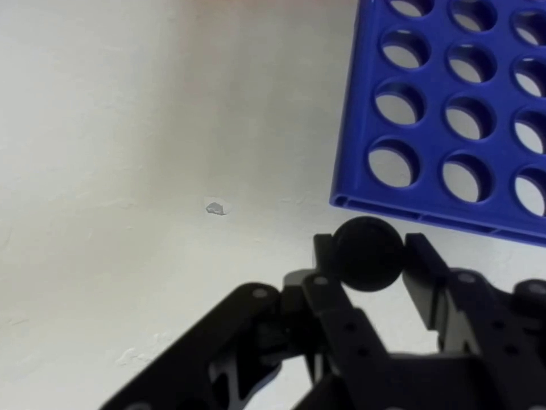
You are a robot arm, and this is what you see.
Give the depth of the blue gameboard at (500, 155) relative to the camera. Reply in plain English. It's 7.4 inches away.
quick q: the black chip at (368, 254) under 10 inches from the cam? yep
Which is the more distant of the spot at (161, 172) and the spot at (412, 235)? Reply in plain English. The spot at (161, 172) is deeper.
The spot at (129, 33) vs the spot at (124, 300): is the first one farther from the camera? yep
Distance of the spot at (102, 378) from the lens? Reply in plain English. About 10.7 inches from the camera.
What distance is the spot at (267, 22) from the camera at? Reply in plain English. 13.8 inches.
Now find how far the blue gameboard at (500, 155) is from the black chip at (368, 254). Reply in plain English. About 3.3 inches.
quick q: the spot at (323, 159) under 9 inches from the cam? nope
